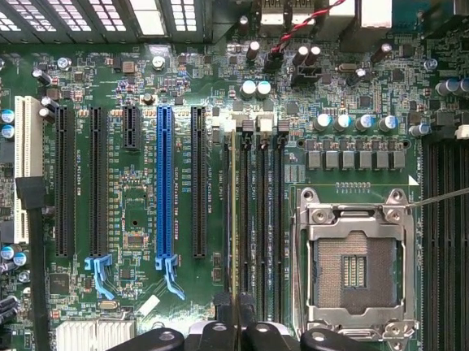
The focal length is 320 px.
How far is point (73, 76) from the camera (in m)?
0.20
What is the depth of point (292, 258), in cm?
19.8
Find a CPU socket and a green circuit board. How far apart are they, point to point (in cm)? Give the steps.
CPU socket: pixel (358, 272), depth ≈ 19.7 cm
Green circuit board: pixel (201, 76), depth ≈ 20.0 cm
Gap across the image ≈ 15.6 cm
Depth gap = 20.0 - 19.7 = 0.3 cm
Total distance = √(gap across the image² + depth gap²) = √(15.6² + 0.3²) = 15.6 cm
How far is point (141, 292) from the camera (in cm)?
19.8
